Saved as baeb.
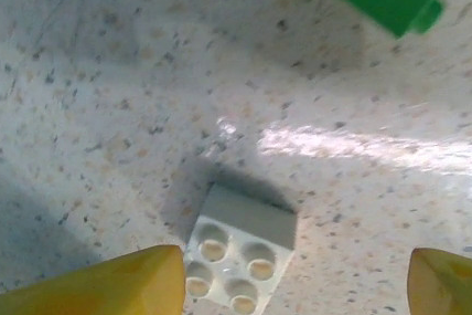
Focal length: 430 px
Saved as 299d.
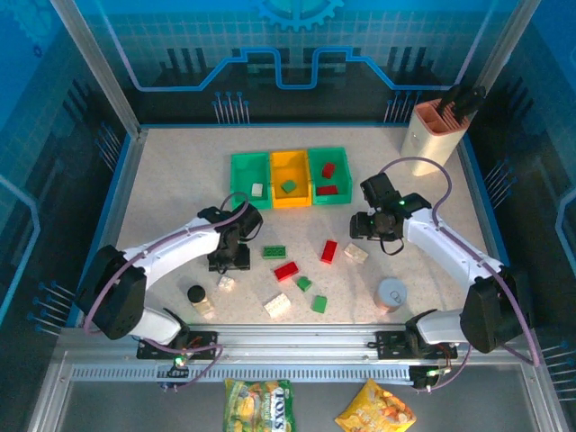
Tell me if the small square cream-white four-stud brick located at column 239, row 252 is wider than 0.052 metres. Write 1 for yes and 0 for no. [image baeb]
0
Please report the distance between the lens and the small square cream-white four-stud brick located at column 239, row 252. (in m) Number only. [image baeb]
0.135
